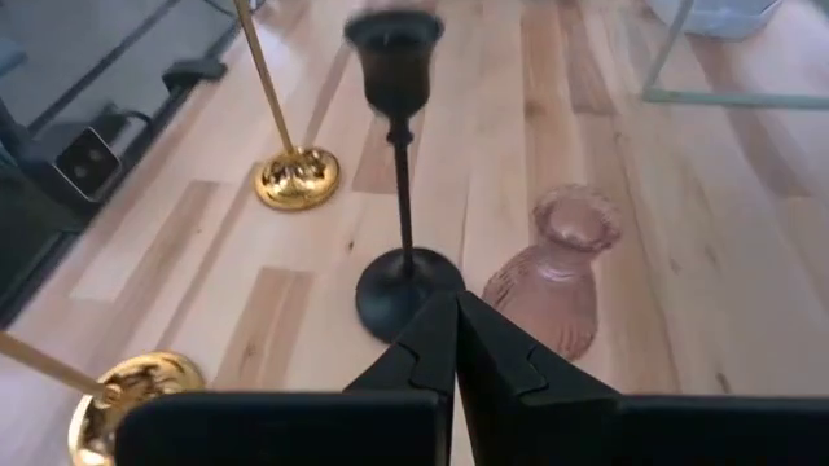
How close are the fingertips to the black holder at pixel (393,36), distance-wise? About 9.0 cm.
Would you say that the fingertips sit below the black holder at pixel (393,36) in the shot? Yes.
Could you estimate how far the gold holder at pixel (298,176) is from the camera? About 31.6 cm.
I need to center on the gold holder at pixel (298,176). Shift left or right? Left.
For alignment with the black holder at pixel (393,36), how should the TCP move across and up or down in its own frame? 1.8 cm to the left; 6.9 cm up.
